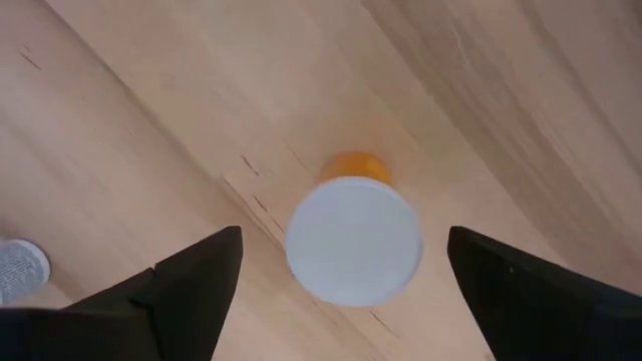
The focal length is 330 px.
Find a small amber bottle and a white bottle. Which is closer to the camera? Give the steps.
Small amber bottle: at (353, 238), depth ≈ 10.2 cm
White bottle: at (20, 270), depth ≈ 19.2 cm
Depths: 10.2 < 19.2
Closer to the camera: small amber bottle
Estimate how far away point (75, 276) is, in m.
0.209
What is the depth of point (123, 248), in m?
0.198
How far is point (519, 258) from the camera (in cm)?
8.0
